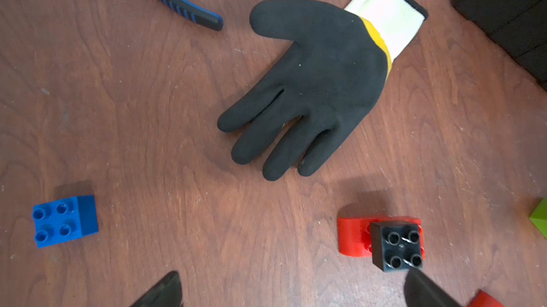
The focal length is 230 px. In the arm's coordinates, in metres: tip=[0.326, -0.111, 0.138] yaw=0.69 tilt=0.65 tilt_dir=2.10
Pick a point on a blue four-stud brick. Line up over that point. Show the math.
Blue four-stud brick: at (66, 220)
Where the gripper would land: (279, 228)
Error right in the image ≈ -0.170 m
Error up in the image ≈ 0.012 m
Image right, in the arm's axes = (cos(yaw), sin(yaw)) = (cos(0.69), sin(0.69)) = (0.771, 0.637)
Image up, in the arm's axes = (-sin(yaw), cos(yaw)) = (-0.637, 0.771)
Move = error right × image right + error up × image up = -0.170 × (0.771, 0.637) + 0.012 × (-0.637, 0.771) = (-0.139, -0.099) m
Target = tip + move = (0.326, -0.111) + (-0.139, -0.099) = (0.187, -0.210) m
Length of the move = √((-0.139)² + (-0.099)²) = 0.171 m
Lined up before moving (within 0.02 m)? 0.171 ≥ 0.02, so no
